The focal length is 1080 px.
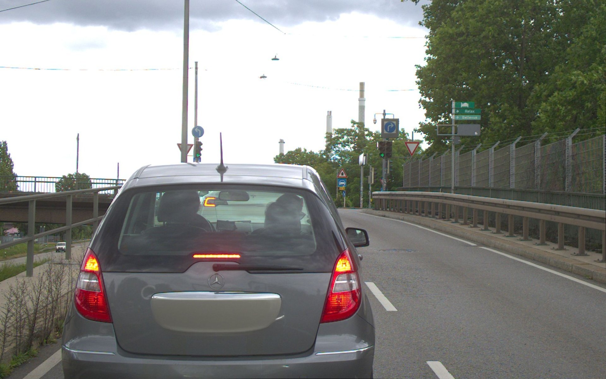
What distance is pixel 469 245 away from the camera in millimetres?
23113

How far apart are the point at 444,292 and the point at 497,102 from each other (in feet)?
85.3

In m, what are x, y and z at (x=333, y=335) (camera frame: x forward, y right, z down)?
(5.71, 0.17, 0.79)

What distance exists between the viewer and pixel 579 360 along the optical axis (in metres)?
9.02

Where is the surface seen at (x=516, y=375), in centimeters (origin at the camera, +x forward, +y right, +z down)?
(831, 165, 145)

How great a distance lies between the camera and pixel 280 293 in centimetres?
573

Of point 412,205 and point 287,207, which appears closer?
point 287,207

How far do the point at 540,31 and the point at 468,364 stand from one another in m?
29.8

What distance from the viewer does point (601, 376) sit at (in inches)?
328

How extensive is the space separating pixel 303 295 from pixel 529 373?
3.37 metres

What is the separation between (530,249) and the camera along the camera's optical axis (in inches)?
789

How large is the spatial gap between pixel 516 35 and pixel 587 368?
28.0m

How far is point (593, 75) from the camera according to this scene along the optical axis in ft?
102

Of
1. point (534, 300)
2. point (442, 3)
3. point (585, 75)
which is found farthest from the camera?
point (442, 3)

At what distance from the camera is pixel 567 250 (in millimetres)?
19510

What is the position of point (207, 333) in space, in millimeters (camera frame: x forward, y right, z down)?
(5786, -498, 785)

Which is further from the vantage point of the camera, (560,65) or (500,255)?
(560,65)

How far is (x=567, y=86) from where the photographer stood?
3315 cm

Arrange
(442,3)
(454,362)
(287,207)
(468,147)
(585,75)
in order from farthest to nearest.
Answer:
(442,3) > (468,147) > (585,75) > (454,362) > (287,207)

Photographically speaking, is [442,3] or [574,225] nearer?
[574,225]

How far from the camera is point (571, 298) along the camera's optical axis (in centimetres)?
1338

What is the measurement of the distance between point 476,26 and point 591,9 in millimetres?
4066

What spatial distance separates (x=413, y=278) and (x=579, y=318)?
4442 millimetres
